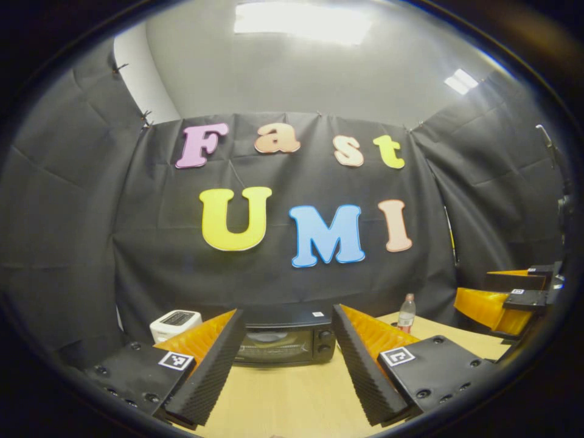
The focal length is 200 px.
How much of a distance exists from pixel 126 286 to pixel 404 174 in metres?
1.78

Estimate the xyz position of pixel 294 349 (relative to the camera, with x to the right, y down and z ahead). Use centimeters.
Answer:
(1.2, 44.2, 45.9)

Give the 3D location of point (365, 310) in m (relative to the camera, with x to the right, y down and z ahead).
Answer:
(0.376, 0.519, 0.832)

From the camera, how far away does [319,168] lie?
102.4 centimetres

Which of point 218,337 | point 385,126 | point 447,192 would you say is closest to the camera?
point 218,337

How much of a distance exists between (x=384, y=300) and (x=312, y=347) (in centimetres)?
57.4

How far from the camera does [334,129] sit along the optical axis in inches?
44.42

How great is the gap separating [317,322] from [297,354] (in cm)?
14.1

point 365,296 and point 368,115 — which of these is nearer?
point 365,296

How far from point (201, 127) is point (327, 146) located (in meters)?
0.82

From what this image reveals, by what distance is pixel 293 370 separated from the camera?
439 millimetres

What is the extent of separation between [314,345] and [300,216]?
0.64 m

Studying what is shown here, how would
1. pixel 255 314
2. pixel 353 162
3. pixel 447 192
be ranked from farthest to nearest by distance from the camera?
pixel 353 162 → pixel 447 192 → pixel 255 314

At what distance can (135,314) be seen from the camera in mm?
651

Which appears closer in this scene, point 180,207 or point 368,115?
point 180,207

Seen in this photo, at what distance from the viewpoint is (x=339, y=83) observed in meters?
1.72

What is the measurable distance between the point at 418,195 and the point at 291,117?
39.08 inches

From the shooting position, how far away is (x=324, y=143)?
108.0 centimetres

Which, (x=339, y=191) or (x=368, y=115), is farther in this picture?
(x=368, y=115)

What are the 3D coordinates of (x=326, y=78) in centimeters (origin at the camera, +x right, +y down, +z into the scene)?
(43.2, -185.2, 166.2)

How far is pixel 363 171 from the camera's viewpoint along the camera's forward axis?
1.05 meters

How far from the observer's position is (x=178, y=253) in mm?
794

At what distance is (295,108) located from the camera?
2.07 metres
